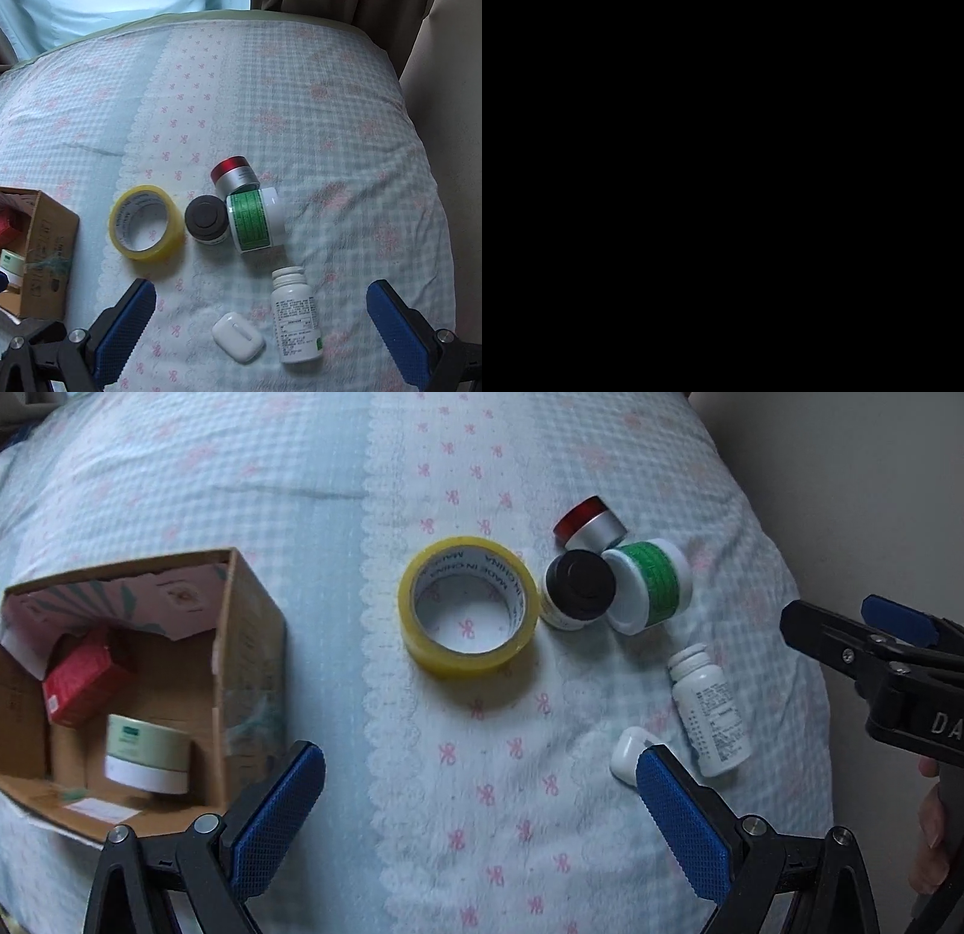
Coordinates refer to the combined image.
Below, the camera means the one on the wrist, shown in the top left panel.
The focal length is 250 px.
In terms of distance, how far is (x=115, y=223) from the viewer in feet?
0.962

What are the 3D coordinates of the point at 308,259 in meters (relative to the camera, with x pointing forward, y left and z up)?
(0.294, -0.083, -0.078)

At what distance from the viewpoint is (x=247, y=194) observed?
27.5cm

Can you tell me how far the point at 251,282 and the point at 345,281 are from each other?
11.8 centimetres

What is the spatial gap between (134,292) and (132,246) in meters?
0.246

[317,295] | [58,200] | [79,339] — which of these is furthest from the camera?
[58,200]

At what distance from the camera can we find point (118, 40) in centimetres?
52.6

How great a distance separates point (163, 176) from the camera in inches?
14.08

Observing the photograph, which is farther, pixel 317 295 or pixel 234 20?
pixel 234 20

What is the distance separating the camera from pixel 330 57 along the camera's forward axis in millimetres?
449

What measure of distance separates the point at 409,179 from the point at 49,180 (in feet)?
2.070

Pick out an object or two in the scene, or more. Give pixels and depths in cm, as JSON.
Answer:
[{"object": "white earbud case", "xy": [238, 336], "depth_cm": 25.0}, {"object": "cardboard box", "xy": [49, 254], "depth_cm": 26.1}, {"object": "yellow tape roll", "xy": [146, 223], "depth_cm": 33.1}, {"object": "black-lidded jar", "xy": [207, 220], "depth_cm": 28.1}, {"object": "green-labelled white jar", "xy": [255, 220], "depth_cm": 25.8}, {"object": "red-topped silver jar", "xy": [235, 175], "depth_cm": 29.8}]

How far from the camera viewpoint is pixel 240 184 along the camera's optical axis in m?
0.294

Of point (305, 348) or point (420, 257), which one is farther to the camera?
point (420, 257)

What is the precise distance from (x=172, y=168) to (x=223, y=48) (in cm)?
30.1

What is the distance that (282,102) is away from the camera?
15.66 inches

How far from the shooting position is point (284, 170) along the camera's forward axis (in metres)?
0.345

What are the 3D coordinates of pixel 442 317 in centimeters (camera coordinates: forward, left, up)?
(23.9, -28.7, -17.1)
